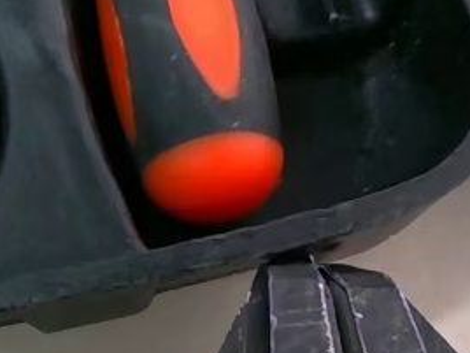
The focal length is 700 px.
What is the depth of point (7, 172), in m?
0.097
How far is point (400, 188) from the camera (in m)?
0.101
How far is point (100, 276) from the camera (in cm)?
9.2
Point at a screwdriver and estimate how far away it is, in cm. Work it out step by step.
Position in the image: (185, 51)
Endpoints: (101, 42), (256, 11)
Size in the image = √((256 − 101)² + (42 − 11)²) = 158 px
Real size ≈ 2.6 cm
Distance from the camera = focal length × real size / size in the image = 700 × 2.6 / 158 = 11.5 cm
